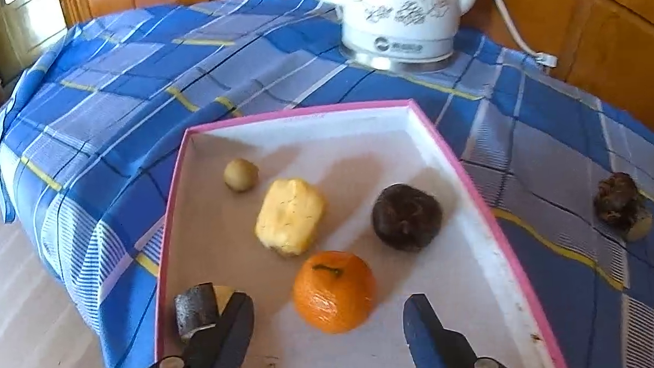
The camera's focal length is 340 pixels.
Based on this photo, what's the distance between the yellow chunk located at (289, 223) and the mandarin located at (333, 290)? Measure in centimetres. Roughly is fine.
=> 5 cm
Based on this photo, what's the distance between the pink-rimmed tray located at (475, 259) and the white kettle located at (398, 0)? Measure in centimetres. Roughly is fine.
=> 28 cm
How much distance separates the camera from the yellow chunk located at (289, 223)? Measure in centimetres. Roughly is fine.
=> 19 cm
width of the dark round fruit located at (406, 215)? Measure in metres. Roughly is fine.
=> 0.04 m
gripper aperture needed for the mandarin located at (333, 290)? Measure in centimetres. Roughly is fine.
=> 4 cm
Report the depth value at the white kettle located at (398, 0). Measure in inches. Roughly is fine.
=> 12 in
